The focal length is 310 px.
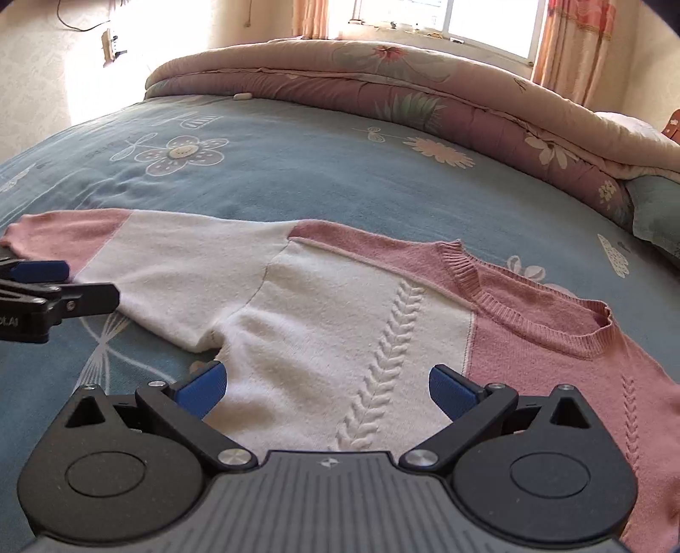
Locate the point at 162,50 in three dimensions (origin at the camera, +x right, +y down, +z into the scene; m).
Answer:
(-0.980, -1.423, 1.252)

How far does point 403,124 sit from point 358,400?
2.329 ft

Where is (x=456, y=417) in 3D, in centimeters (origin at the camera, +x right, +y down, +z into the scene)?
(4.7, 4.6, 10.3)

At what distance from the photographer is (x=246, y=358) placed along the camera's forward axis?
0.183m

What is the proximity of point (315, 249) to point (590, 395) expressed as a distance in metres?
0.275

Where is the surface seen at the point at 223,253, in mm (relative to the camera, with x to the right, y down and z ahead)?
(-90, -33, 260)

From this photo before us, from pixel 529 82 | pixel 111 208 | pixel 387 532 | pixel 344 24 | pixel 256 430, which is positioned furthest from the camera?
pixel 344 24

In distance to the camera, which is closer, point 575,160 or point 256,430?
point 256,430

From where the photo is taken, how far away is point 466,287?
0.263 metres

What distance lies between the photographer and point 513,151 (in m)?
0.589

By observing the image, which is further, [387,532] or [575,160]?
[575,160]

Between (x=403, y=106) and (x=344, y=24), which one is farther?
(x=344, y=24)

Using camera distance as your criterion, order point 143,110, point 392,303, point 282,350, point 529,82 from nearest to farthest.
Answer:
1. point 282,350
2. point 392,303
3. point 529,82
4. point 143,110

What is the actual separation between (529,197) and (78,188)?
759mm

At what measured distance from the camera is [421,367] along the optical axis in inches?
8.02

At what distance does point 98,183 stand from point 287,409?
43.4cm

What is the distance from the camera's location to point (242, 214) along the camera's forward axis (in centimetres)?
31.7

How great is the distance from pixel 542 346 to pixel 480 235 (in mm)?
169

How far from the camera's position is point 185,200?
33.1 centimetres

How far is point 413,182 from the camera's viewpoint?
0.424 metres

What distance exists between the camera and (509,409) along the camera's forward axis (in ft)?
0.241

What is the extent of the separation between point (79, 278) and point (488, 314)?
35.7cm

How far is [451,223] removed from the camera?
35.6 cm
